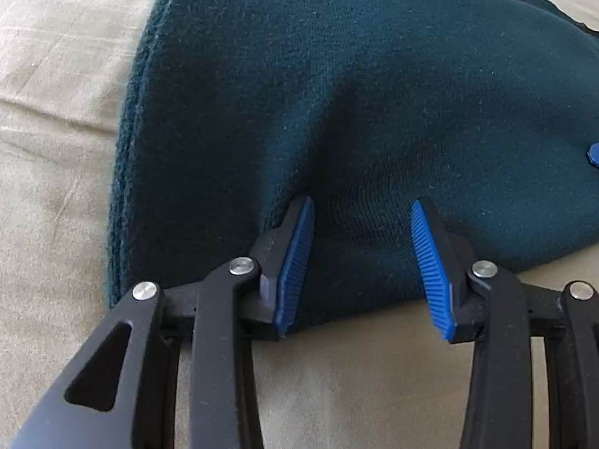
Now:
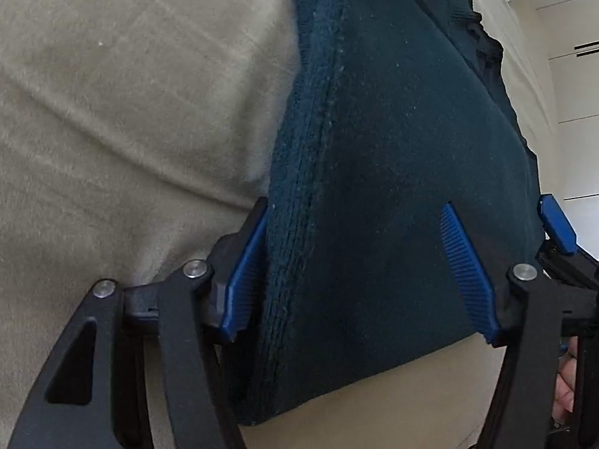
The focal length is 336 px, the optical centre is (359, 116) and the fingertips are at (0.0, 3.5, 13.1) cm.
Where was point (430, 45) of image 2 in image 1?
out of view
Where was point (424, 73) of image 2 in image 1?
out of view
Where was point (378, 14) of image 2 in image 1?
out of view
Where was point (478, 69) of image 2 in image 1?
out of view
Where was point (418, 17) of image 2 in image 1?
out of view
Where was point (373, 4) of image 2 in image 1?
out of view
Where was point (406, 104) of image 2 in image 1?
[300, 13]
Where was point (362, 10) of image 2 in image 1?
out of view
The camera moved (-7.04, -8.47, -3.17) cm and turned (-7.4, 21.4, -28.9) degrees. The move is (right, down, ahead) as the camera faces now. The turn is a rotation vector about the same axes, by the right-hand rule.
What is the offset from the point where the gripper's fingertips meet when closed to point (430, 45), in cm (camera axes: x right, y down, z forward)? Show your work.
Match in image 1: out of view, so can't triangulate
Depth by eye ≈ 21.2 cm
Right of the camera ≈ 4.6 cm
Down from the camera ≈ -4.7 cm
From the fingertips = (right, down, depth) - fingertips = (4.6, -4.7, 21.2) - (0.0, 3.5, 13.1) = (4.6, -8.2, 8.1) cm
Is that point where the fingertips would close? no
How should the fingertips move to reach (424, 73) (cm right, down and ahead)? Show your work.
Match in image 1: out of view, so can't triangulate
Depth by eye ≈ 19.5 cm
Right of the camera ≈ 3.9 cm
Down from the camera ≈ -2.6 cm
From the fingertips = (right, down, depth) - fingertips = (3.9, -2.6, 19.5) - (0.0, 3.5, 13.1) = (3.9, -6.1, 6.4) cm
Is that point where the fingertips would close? no
